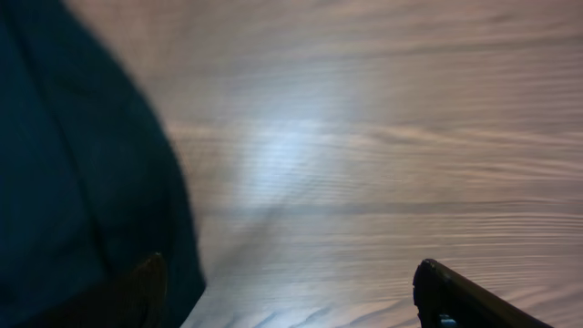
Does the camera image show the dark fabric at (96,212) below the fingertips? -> No.
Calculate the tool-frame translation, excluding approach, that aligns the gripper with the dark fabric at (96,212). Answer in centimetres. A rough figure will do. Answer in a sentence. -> The gripper should go 15 cm left and 6 cm down.
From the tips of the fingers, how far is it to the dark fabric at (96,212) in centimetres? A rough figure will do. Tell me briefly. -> roughly 20 cm
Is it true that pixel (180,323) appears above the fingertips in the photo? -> No.
